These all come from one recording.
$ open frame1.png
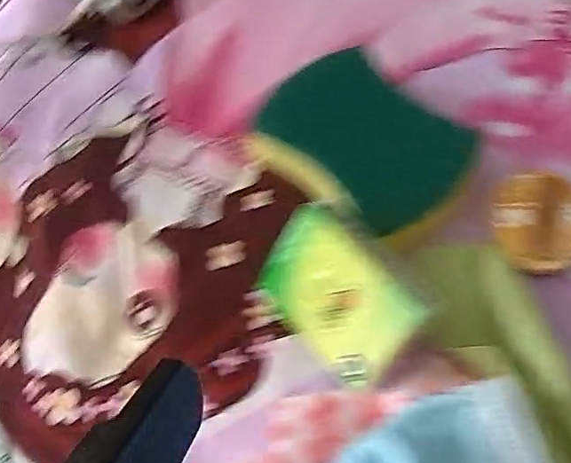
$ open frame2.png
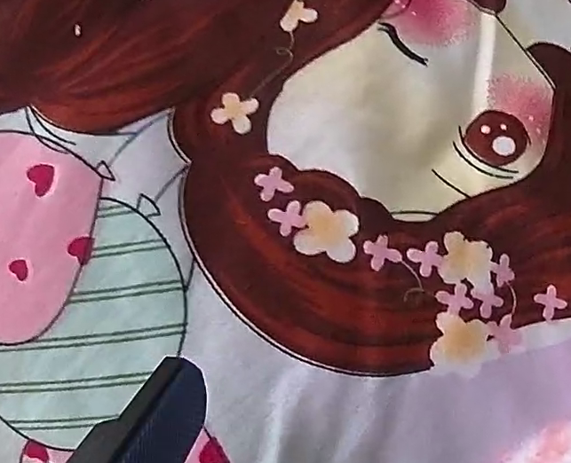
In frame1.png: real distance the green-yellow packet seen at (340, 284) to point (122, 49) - 22.4 centimetres
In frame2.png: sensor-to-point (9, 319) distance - 14.3 centimetres
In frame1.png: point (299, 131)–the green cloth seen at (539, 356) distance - 14.2 centimetres
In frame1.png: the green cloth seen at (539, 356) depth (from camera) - 17.9 centimetres
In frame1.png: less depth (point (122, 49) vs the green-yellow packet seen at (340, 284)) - The green-yellow packet seen at (340, 284)
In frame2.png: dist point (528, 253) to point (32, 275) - 14.5 centimetres
